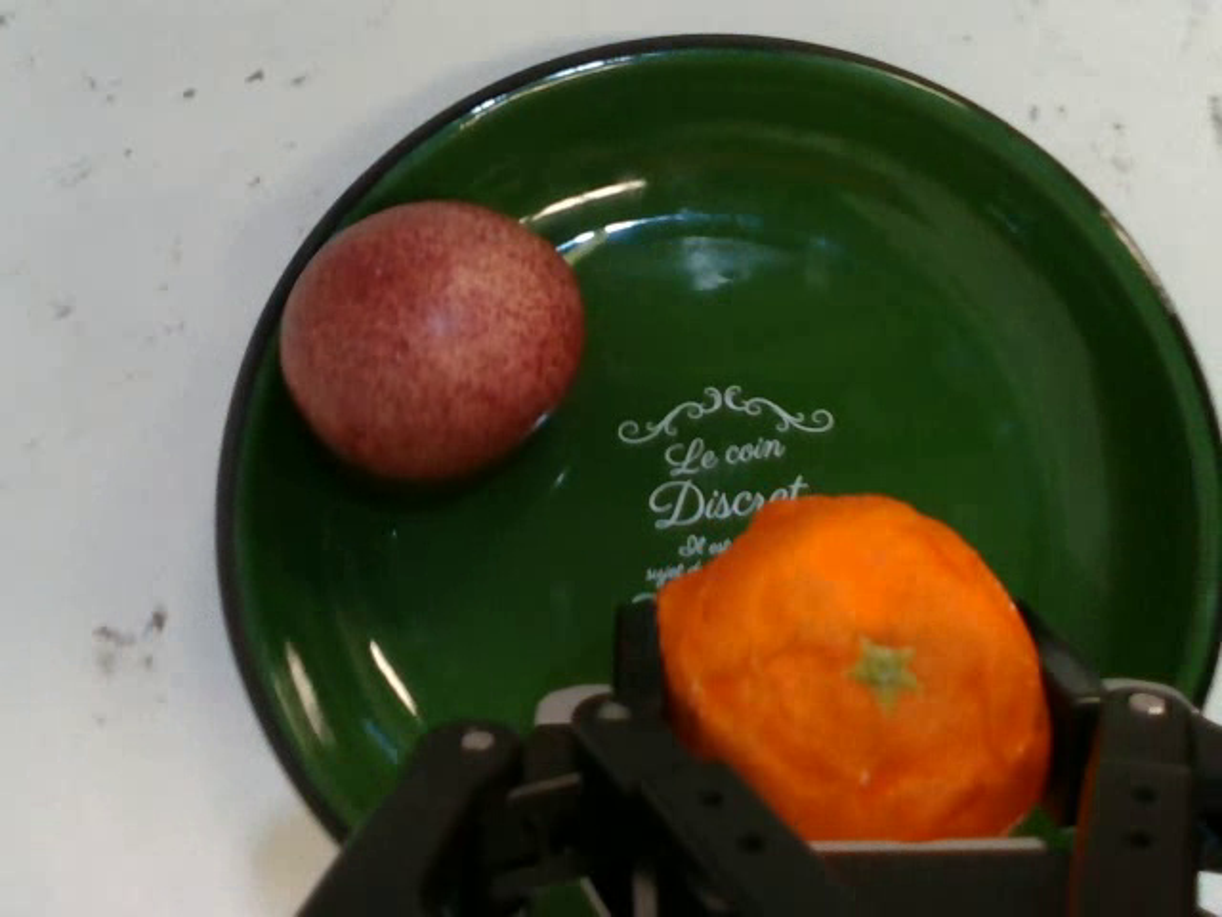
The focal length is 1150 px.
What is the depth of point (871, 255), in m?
0.30
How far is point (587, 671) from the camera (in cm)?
27.6
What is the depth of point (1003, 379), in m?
0.29
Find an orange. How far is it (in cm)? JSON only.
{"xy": [854, 669], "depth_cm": 14.7}
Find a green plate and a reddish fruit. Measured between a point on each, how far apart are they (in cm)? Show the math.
Green plate: pixel (1070, 344), depth ≈ 29.0 cm
Reddish fruit: pixel (434, 339), depth ≈ 23.5 cm
Offset across the image ≈ 15.0 cm
Depth offset = 29.0 - 23.5 = 5.5 cm
Total distance = √(offset across the image² + depth offset²) = √(15.0² + 5.5²) = 16.0 cm
